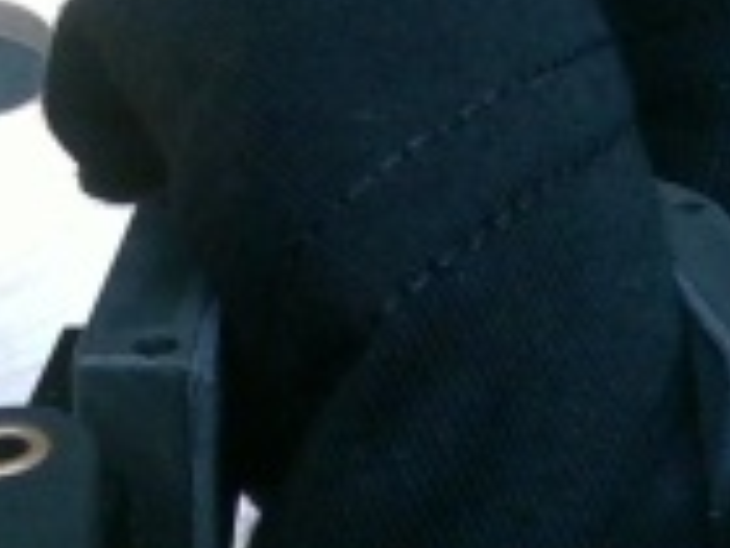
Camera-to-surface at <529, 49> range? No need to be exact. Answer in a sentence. The depth is 7 cm.
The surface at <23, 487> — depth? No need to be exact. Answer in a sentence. The surface at <23, 487> sits about 7 cm away.
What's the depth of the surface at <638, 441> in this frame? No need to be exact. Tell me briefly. 7 cm or so.
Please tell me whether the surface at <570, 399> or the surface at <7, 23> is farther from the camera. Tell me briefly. Looks like the surface at <7, 23>.
